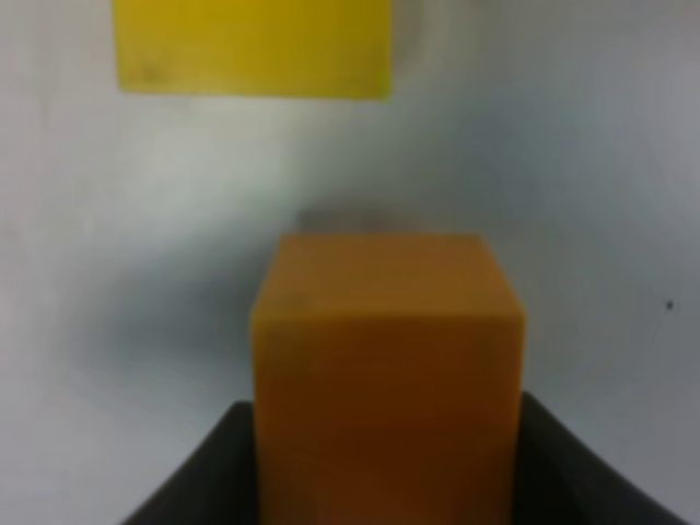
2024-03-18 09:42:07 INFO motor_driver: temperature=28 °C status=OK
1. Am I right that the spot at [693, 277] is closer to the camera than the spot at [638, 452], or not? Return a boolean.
false
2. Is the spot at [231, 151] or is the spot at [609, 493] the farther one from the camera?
the spot at [231, 151]
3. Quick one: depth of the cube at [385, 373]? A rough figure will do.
10 cm
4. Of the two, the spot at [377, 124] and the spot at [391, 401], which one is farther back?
the spot at [377, 124]
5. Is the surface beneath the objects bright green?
No, it is pale grey.
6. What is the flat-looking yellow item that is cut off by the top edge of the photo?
It appears to be a yellow block or piece with straight edges, only partly in view.
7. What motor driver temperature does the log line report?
28 °C
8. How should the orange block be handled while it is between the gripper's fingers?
It should be held with a steady, moderate grip and lifted straight up to avoid bumping anything nearby.
